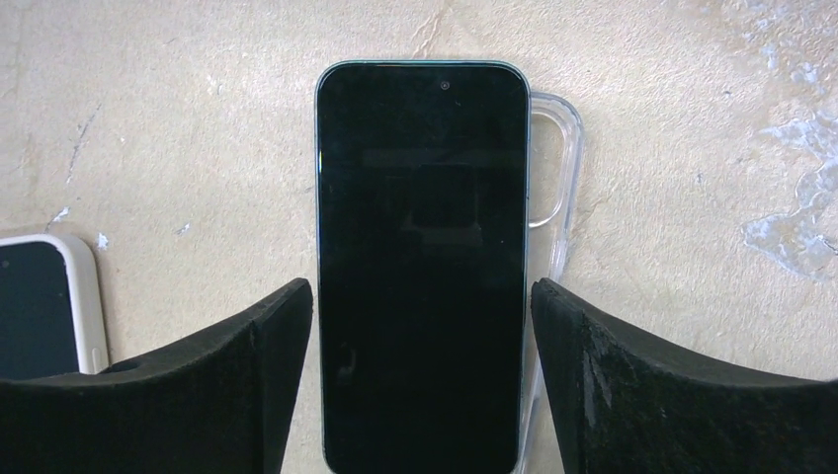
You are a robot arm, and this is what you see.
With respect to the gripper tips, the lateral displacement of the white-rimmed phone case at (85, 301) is 13.4 centimetres to the left.
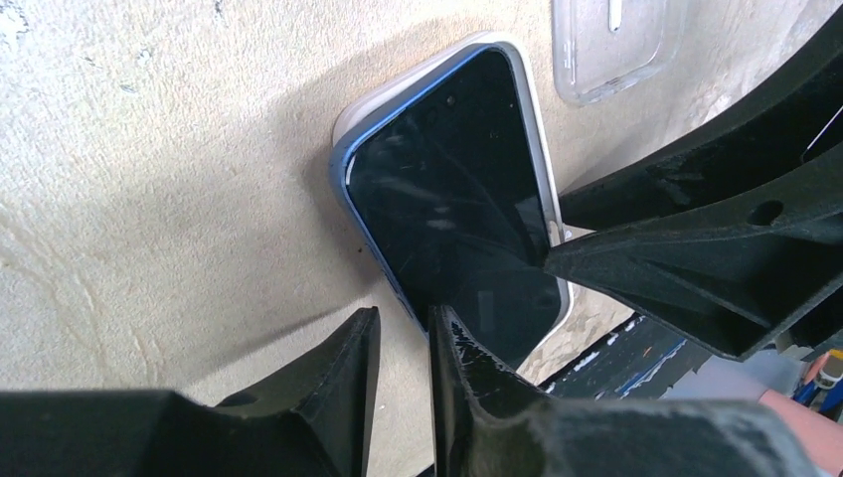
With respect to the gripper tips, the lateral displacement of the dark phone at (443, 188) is 1.3 centimetres to the right.
